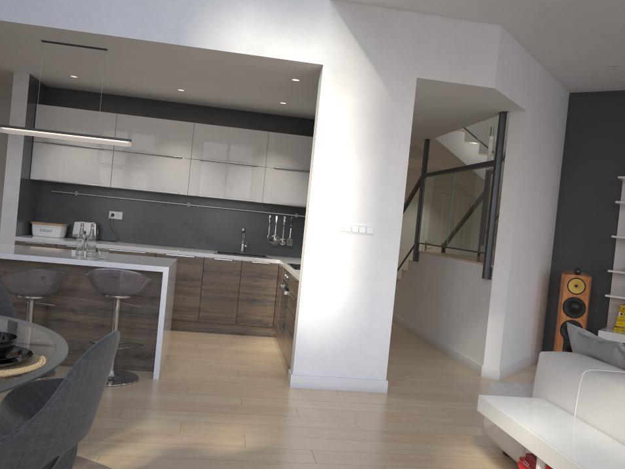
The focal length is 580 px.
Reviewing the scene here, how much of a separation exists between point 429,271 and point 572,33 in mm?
3241

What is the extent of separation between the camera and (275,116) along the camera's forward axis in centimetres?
682

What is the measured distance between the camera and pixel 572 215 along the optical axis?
254 inches

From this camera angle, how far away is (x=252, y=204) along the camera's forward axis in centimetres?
682

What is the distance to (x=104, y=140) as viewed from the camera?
463cm

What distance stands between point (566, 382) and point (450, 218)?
379 cm

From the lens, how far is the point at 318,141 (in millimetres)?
4490

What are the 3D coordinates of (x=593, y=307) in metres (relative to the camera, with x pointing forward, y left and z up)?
(6.30, -3.01, -0.78)

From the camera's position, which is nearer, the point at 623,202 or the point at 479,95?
the point at 479,95

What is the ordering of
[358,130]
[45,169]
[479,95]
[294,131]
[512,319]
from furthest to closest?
[294,131], [45,169], [512,319], [479,95], [358,130]

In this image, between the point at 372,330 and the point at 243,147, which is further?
the point at 243,147

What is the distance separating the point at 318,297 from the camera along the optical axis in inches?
178

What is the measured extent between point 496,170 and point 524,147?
322mm

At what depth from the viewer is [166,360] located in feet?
16.2

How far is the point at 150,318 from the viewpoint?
454cm

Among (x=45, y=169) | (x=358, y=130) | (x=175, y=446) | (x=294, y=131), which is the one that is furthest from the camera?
(x=294, y=131)

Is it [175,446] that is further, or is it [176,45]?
[176,45]

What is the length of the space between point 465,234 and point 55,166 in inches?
173

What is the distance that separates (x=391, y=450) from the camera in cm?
344

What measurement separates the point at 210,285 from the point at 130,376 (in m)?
1.95

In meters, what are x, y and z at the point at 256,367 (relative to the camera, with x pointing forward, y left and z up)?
(5.01, 0.48, -1.14)

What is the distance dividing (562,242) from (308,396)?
147 inches

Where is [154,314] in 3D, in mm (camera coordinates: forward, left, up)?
(4544, 1232, -627)
